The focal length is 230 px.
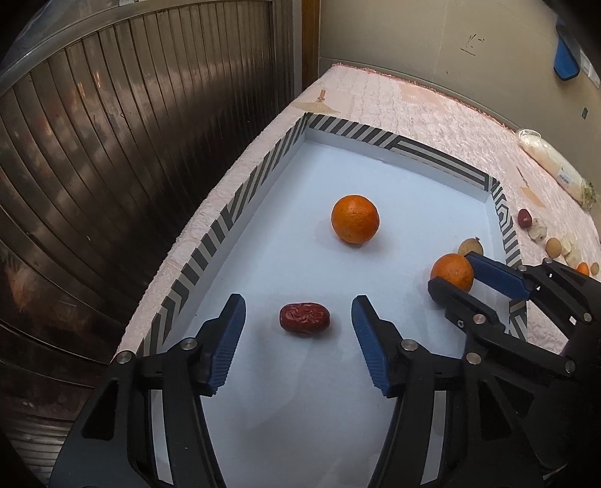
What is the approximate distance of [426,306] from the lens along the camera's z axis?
0.139 metres

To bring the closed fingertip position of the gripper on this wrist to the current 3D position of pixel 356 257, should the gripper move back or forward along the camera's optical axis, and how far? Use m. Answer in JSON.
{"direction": "forward", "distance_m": 0.029}

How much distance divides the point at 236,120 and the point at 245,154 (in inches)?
9.98

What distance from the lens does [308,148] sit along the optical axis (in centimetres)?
22.5

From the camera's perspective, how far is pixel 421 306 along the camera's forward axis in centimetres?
13.9

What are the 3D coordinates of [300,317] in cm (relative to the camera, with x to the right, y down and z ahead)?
(0.2, 3.9, 12.2)

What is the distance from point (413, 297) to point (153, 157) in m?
0.337

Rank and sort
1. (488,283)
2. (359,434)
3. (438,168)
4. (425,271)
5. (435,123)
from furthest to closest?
(435,123) > (438,168) > (425,271) > (488,283) > (359,434)

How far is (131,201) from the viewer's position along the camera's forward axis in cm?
24.2

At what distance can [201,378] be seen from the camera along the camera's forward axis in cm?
6.4

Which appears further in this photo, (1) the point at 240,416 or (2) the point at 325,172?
(2) the point at 325,172

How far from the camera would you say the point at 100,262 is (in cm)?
21.0

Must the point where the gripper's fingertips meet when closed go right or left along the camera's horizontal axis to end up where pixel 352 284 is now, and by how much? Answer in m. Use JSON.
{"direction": "right", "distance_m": 0.037}

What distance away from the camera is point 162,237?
0.323 meters

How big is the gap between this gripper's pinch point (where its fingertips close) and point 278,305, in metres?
0.016

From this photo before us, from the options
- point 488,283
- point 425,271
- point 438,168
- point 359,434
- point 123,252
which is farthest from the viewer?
point 123,252

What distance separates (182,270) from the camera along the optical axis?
11.2cm

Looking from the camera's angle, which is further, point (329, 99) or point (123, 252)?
point (329, 99)

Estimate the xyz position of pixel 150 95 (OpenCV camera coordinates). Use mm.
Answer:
(-186, -190, 204)

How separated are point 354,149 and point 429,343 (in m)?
0.194

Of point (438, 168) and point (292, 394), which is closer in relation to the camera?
point (292, 394)

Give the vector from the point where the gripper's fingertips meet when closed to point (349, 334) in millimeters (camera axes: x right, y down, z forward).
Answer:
(32, 19, 1)

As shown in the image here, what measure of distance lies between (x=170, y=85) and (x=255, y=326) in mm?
320

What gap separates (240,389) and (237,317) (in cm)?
5.0

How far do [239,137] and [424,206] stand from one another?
411mm

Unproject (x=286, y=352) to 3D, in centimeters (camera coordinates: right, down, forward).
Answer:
(-0.7, 6.3, 12.5)

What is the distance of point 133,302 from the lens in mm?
280
